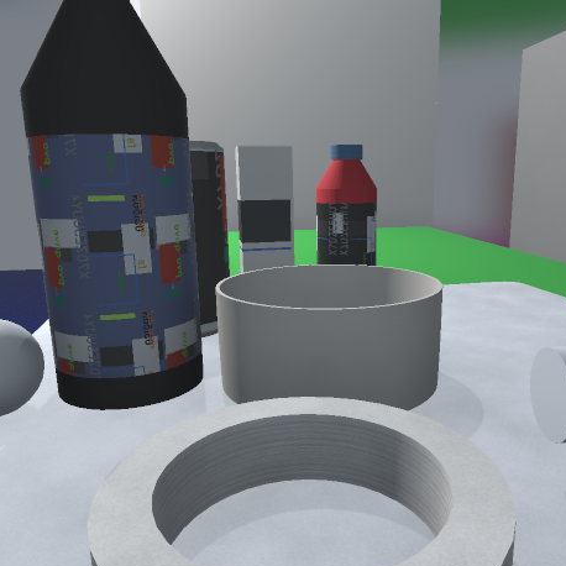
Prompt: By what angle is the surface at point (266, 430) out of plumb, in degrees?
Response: ~0°

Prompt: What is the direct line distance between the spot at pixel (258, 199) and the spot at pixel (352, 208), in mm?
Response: ~90 millimetres

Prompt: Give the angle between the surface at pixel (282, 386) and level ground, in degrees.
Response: ~89°

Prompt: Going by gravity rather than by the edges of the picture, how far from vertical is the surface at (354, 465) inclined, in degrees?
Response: ~0°

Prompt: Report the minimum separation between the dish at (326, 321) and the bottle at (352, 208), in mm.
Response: ~174 millimetres

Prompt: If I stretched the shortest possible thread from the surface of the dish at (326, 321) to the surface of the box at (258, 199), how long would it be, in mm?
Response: ~142 millimetres

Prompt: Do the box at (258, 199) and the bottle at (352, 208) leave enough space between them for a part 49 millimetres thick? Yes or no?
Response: no

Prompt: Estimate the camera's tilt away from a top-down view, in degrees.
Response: ~79°

